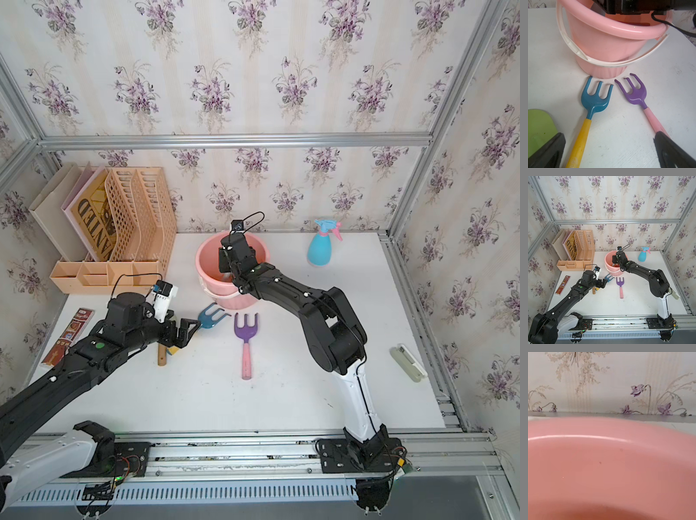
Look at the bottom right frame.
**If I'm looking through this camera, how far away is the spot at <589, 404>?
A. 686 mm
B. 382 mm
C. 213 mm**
B.

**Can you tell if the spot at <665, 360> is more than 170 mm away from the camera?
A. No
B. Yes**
B.

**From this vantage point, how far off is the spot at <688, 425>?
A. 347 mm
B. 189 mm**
A.

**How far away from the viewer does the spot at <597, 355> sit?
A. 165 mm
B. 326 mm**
B.

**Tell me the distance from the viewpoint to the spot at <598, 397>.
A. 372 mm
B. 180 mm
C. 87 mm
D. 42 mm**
A.

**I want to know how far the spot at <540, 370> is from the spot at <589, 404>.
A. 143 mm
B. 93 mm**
B.

